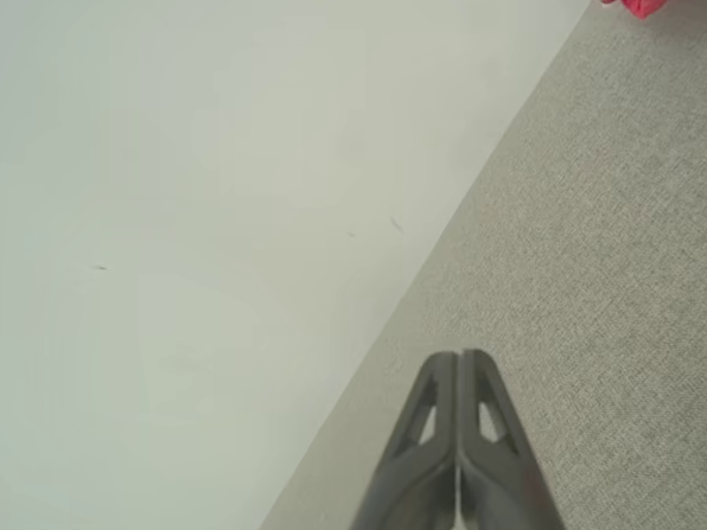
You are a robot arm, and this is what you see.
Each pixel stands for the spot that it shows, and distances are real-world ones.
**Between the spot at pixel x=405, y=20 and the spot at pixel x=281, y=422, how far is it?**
The spot at pixel x=405, y=20 lies at a distance from the spot at pixel x=281, y=422 of about 17.8 inches.

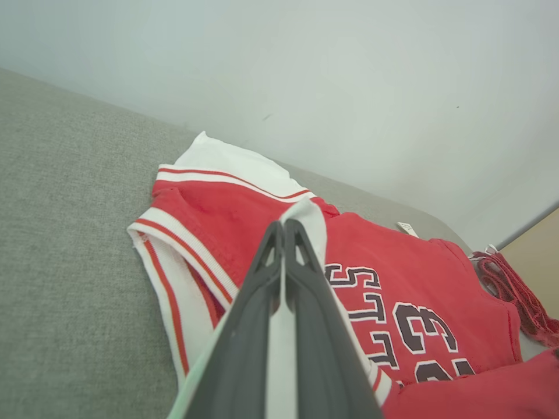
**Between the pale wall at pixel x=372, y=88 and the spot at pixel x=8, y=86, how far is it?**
The pale wall at pixel x=372, y=88 lies at a distance from the spot at pixel x=8, y=86 of about 20.3 inches.

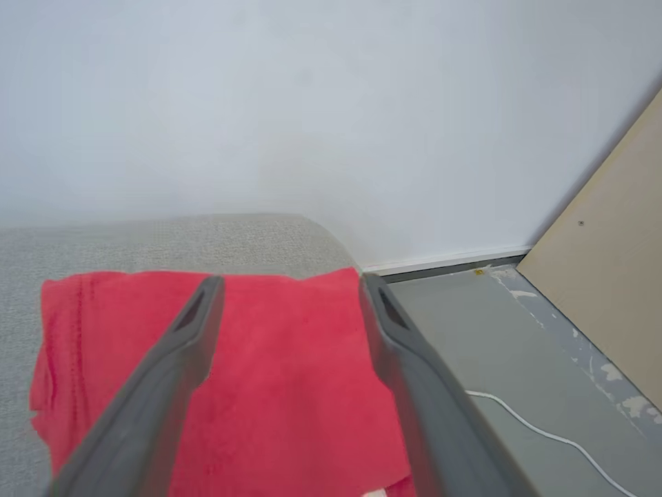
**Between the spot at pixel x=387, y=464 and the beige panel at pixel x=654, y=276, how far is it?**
The spot at pixel x=387, y=464 lies at a distance from the beige panel at pixel x=654, y=276 of about 31.7 inches.

